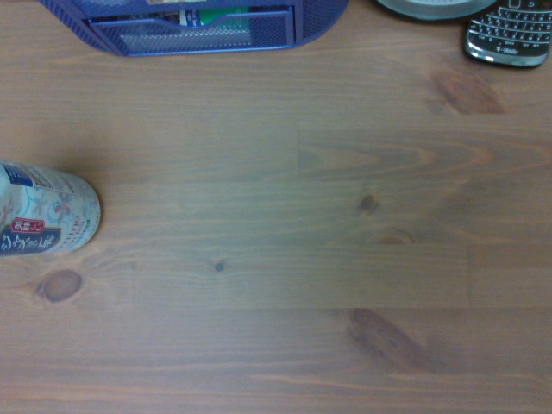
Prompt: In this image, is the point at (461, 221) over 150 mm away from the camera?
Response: yes

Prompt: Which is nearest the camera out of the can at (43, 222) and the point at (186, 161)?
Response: I'd say the can at (43, 222).

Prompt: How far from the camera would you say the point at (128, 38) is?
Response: 343 mm from the camera.

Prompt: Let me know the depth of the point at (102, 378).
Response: I'd estimate 374 mm.

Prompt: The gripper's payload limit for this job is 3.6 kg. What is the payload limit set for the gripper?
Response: 3.6 kg

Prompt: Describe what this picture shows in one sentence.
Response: A wooden tabletop seen from above, with a pale printed can lying at the left, a blue mesh organizer at the top, and a phone with a keyboard beside a round grey object at the top right.

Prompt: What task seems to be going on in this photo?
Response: The camera is looking down at a tabletop, perhaps ready to pick up or move an item, but no action is plain to see.

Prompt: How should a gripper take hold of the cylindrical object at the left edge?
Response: Grip it gently around its curved sides so that it doesn't roll or get dented.

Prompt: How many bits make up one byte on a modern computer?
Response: Eight bits

